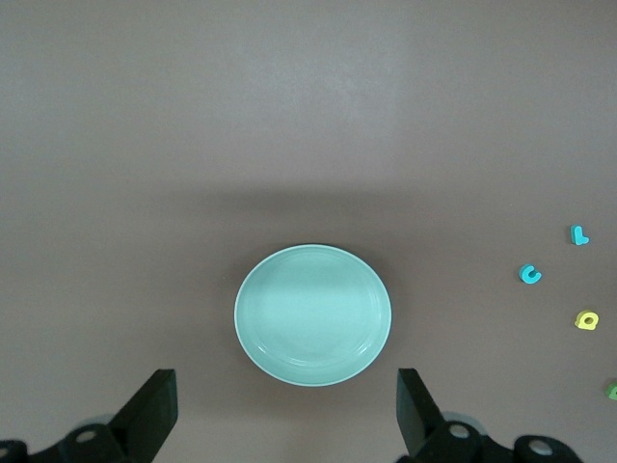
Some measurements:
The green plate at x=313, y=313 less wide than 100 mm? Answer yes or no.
No.
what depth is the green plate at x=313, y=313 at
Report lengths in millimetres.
Approx. 494 mm.
